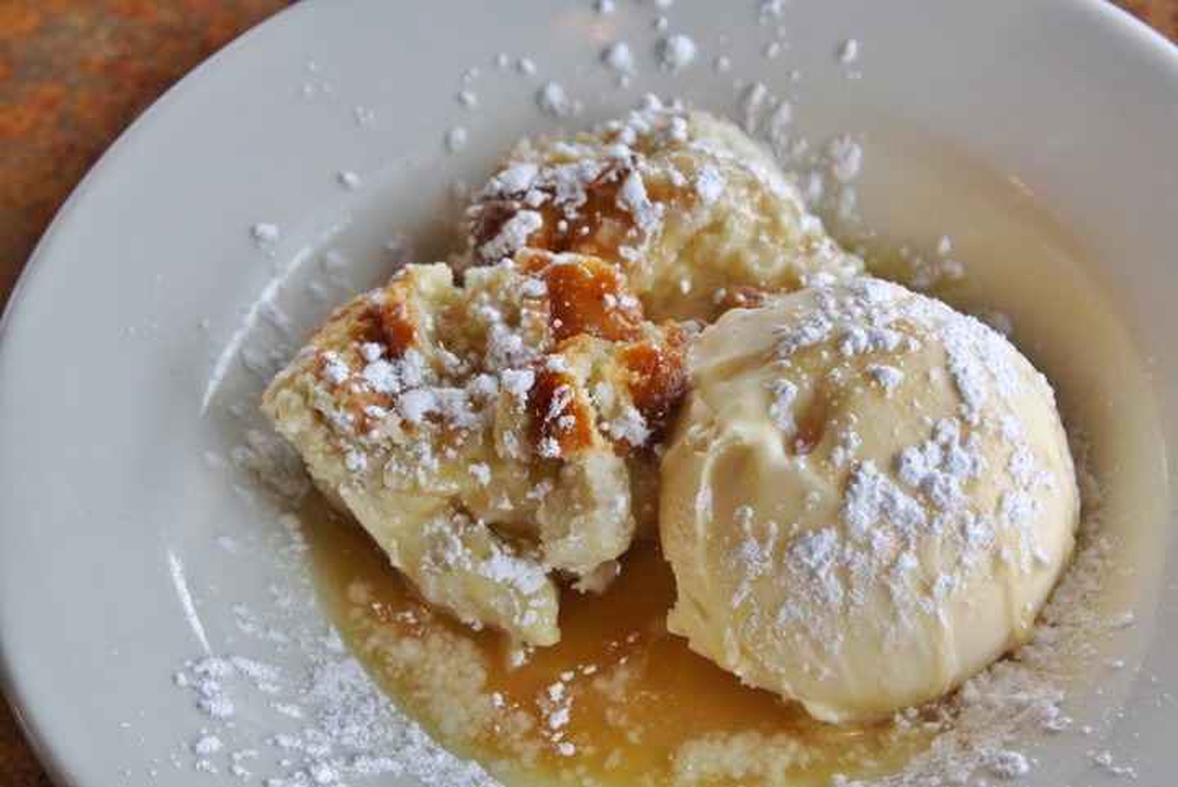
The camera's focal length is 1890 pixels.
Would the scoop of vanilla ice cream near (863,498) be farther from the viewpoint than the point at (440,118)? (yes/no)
No
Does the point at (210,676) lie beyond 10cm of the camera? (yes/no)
Yes
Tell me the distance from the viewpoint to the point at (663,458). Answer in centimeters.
29.1cm
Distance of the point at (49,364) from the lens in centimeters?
30.2cm
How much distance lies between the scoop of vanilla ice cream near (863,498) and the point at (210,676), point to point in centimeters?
10.1cm
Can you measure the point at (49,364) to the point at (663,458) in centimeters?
9.9cm
